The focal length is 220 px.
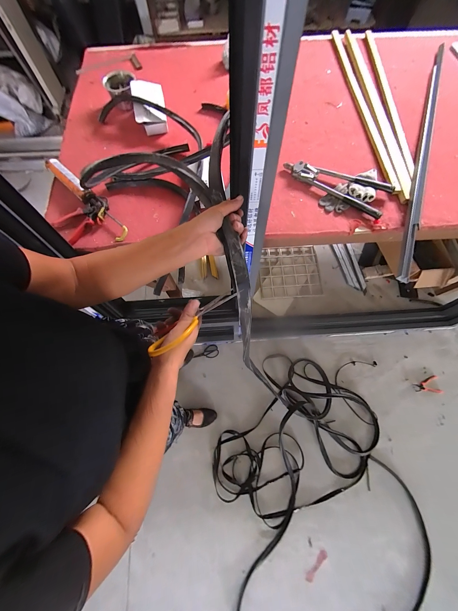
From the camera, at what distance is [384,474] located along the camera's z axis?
119.6 centimetres

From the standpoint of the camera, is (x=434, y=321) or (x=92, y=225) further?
(x=434, y=321)

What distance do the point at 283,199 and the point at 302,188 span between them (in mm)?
87

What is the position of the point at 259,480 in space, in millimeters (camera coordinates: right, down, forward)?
(170, 960, 1224)

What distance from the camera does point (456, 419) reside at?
1.297 m

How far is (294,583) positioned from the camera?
3.568 feet

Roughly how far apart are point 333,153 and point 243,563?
191.3 centimetres

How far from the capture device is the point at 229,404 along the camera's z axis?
1.321 meters

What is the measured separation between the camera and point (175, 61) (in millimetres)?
1114

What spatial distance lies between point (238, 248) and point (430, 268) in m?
1.630

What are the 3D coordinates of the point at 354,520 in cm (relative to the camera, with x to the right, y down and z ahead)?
(65.8, 112.9, 117.1)

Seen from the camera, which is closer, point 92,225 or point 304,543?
point 92,225

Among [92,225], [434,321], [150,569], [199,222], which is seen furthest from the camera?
[434,321]

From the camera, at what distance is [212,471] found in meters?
1.195

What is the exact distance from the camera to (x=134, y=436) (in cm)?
33.3

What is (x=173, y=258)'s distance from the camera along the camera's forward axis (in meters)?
0.364

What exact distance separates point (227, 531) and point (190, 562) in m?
0.234

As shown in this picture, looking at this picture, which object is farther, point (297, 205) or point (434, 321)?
point (434, 321)

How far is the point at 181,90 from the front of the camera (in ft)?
3.652

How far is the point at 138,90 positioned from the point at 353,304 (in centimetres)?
164.2

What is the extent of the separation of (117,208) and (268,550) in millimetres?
1730

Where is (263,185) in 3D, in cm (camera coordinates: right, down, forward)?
(6.8, -23.3, 43.3)

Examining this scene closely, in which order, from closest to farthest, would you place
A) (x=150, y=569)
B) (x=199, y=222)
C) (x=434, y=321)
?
(x=199, y=222) < (x=150, y=569) < (x=434, y=321)
